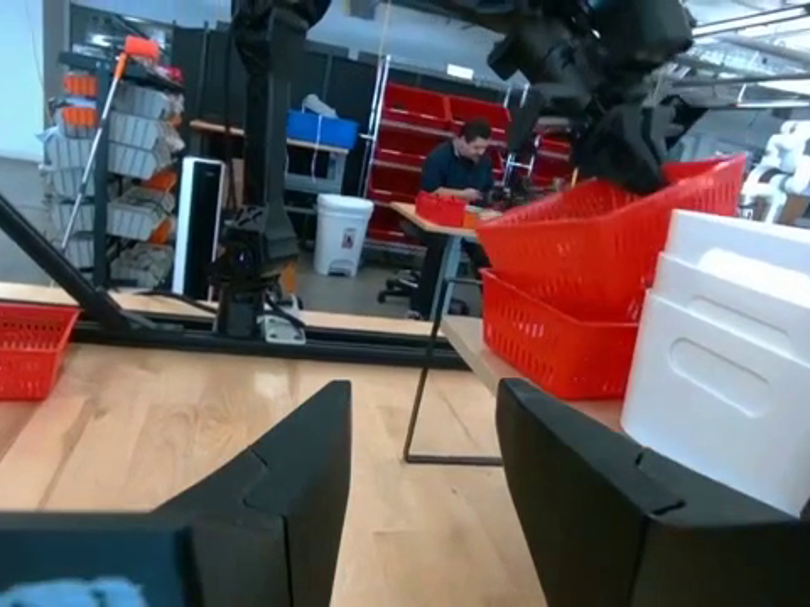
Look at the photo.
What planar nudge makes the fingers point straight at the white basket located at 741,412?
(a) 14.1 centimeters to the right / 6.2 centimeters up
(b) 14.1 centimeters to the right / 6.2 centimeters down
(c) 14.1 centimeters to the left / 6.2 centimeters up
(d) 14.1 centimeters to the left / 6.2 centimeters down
b
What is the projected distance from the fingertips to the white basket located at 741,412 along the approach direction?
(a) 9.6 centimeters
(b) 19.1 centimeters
a
